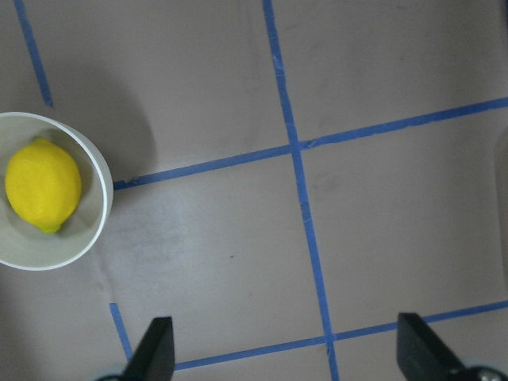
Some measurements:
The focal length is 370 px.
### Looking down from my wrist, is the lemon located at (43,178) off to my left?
Yes.

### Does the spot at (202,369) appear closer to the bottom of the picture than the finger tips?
Yes.

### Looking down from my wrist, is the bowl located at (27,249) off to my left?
Yes.

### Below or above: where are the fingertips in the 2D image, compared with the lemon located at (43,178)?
Below.

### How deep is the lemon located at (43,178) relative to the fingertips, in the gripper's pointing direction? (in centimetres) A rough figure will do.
19 centimetres.

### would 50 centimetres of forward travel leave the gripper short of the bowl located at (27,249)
No.

